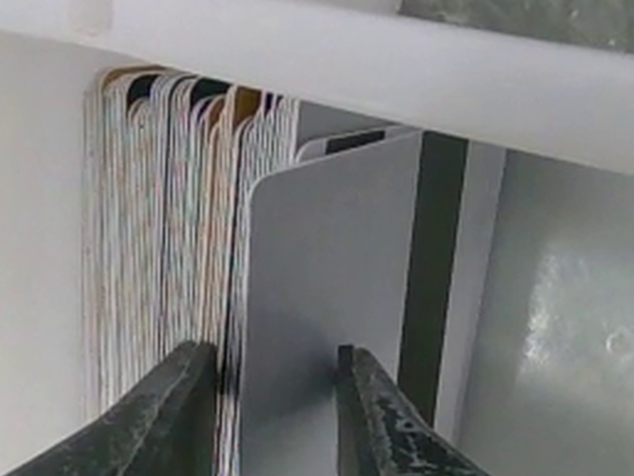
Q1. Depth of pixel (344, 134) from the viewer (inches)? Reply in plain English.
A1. I'd say 5.5 in.

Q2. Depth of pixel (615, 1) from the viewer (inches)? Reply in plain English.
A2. I'd say 6.4 in.

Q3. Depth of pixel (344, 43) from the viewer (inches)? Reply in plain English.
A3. I'd say 4.7 in.

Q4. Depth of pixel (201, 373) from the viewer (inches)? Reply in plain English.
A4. I'd say 5.2 in.

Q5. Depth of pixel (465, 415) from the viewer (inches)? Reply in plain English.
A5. I'd say 7.7 in.

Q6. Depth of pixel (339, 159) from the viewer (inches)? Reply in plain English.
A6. I'd say 5.4 in.

